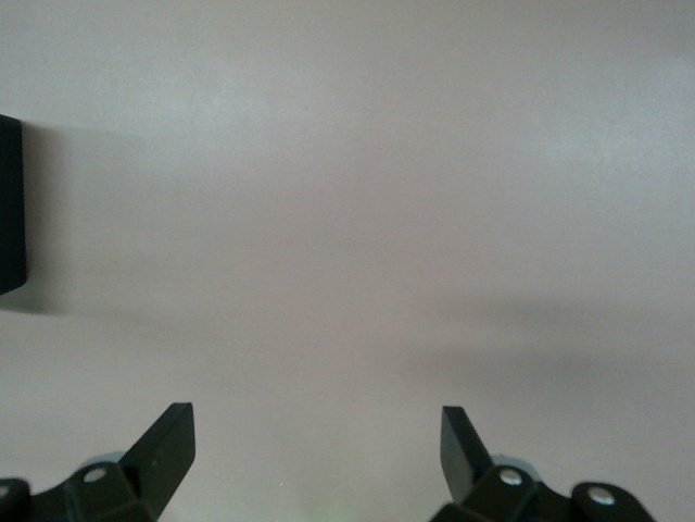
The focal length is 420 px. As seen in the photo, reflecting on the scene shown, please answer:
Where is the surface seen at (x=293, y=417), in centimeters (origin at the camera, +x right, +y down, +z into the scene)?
(-8.0, 21.7, 59.1)

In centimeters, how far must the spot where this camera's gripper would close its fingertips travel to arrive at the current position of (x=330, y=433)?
46.5

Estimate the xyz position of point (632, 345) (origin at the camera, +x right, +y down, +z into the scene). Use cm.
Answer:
(36.8, 10.8, 54.3)

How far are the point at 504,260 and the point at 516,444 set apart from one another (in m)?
0.260

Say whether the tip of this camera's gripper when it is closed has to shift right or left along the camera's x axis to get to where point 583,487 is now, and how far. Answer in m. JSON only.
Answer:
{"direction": "right", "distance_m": 0.066}

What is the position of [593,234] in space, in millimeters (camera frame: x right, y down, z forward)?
(303, -35, 521)

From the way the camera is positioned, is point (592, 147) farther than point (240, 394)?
No

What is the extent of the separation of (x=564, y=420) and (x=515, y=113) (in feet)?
1.342

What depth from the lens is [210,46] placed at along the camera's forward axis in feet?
1.664

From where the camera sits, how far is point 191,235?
1.810 feet

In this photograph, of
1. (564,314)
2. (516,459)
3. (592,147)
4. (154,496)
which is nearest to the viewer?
(154,496)

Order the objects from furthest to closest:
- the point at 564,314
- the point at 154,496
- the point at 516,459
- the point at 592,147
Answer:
1. the point at 516,459
2. the point at 564,314
3. the point at 592,147
4. the point at 154,496

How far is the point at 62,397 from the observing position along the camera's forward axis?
0.607 meters

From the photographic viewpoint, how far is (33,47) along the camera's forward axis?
0.520 metres

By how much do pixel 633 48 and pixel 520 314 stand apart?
0.338 m

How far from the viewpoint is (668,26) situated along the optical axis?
47.4 cm

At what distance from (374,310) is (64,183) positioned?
1.448 ft

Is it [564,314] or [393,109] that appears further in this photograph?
[564,314]

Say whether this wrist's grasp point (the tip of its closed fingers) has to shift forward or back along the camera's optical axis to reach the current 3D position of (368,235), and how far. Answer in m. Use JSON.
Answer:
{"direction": "forward", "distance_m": 0.374}

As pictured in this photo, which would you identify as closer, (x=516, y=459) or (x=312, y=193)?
(x=312, y=193)

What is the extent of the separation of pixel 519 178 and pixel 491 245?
0.088 m

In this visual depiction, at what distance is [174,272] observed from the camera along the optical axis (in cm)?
56.2

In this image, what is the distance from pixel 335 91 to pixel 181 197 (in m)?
0.237

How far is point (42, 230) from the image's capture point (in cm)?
56.3

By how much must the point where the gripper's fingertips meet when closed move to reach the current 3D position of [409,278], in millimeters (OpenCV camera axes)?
(88, -39, 381)

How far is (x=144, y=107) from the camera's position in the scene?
0.525m

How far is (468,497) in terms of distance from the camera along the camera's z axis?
10.0cm
